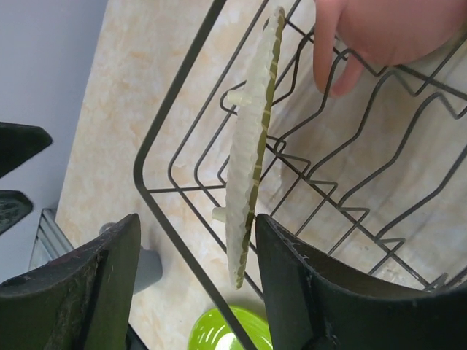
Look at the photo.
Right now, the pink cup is 164 mm from the gripper tips.
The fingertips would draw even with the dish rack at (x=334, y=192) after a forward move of 87 mm.
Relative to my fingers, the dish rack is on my right.
